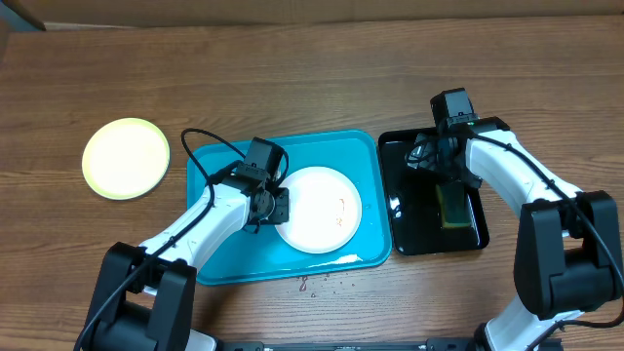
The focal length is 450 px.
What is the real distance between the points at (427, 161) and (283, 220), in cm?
29.2
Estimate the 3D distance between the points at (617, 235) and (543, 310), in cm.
11.0
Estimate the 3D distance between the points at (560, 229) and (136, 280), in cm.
45.3
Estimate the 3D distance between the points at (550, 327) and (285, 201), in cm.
45.3
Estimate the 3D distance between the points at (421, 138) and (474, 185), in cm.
13.2
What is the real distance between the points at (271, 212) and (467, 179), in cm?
36.5
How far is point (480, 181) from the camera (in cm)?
84.0
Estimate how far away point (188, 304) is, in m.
0.459
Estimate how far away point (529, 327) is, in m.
0.555
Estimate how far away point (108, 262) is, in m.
0.445
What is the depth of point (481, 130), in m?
0.642
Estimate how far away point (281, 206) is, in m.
0.809
